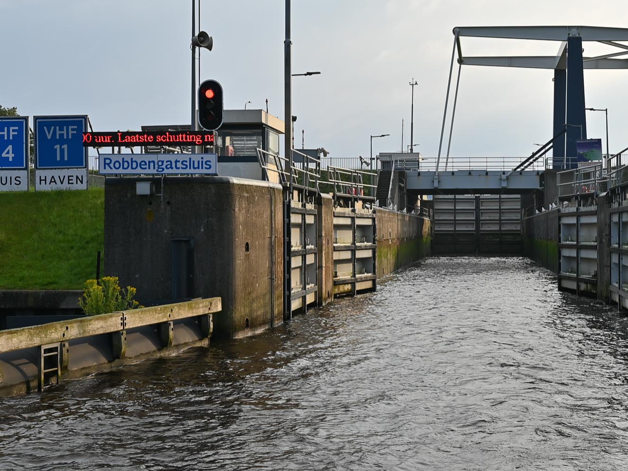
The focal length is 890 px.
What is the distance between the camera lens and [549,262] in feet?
157

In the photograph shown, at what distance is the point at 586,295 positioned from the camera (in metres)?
30.6

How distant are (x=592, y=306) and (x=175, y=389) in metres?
17.2

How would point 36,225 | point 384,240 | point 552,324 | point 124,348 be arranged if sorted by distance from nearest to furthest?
point 124,348 < point 552,324 < point 36,225 < point 384,240

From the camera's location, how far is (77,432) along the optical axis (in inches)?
449

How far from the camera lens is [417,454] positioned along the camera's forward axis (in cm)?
996

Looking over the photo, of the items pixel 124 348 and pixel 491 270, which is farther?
pixel 491 270

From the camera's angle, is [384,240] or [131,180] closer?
[131,180]

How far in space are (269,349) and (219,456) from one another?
28.0ft

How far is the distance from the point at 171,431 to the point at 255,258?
997cm

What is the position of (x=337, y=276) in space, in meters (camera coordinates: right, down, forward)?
(0.90, 1.43, 31.76)

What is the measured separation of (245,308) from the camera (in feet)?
67.4

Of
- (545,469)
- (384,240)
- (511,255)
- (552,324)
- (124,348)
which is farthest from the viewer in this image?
(511,255)

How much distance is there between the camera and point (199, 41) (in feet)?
89.8

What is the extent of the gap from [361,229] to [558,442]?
84.4 ft

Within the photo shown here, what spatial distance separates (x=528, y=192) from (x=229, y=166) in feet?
157

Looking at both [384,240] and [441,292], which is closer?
[441,292]

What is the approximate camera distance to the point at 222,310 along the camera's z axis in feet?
64.6

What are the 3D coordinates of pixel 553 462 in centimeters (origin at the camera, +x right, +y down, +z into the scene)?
(259, 246, 946)

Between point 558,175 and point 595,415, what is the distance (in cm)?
3264

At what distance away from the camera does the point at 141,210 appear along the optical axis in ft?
63.3

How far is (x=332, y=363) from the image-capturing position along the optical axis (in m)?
16.6

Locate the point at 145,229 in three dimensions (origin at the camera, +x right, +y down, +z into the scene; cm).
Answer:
(-345, -14, 1934)
